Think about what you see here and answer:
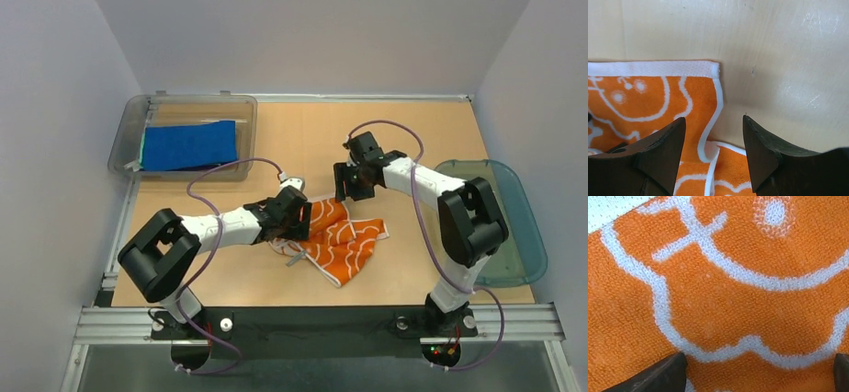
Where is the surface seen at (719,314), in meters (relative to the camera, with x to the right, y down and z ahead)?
(0.001, 0.009, 0.145)

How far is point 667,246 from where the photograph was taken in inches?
5.58

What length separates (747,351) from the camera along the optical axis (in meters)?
0.15

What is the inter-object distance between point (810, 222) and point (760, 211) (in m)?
0.02

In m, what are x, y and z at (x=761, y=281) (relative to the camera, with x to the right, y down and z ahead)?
(0.018, -0.005, 0.142)

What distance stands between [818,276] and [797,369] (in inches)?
1.67

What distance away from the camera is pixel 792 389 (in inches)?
5.83

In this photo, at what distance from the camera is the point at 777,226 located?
0.455 feet

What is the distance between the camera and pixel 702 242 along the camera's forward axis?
0.14m

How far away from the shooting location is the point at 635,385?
108 mm

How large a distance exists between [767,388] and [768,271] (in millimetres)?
52

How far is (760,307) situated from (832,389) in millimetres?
49

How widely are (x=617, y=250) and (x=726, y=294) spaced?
4.6cm

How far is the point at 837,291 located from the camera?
0.14 meters

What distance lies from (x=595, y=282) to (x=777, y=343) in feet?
0.26

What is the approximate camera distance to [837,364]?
136 mm

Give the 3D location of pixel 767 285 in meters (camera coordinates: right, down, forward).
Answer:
(0.021, -0.004, 0.143)

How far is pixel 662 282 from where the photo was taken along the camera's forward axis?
0.14m
